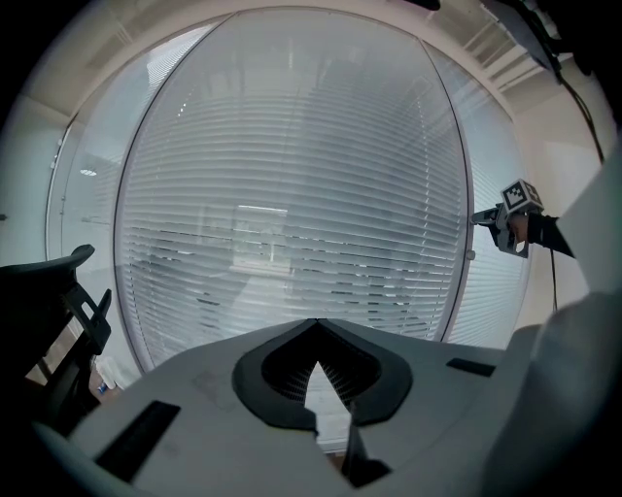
(1) Compared with the point at (285, 125), is the point at (436, 300) farther from the camera? Write 1 for yes and 0 for no.
Solution: 1
(2) So how far away from us is the point at (351, 115) in this picture? Answer in centimetres.
Solution: 27.5
(3) Can you measure the point at (351, 115) to the point at (445, 246)? Answer in centimetres.
Solution: 42.4
(4) Guess how far the point at (259, 156) is from the lens. Answer in centimetres.
Solution: 26.6
(5) The point at (445, 246) vs the point at (261, 115), which is nearer the lens?
Solution: point at (261, 115)
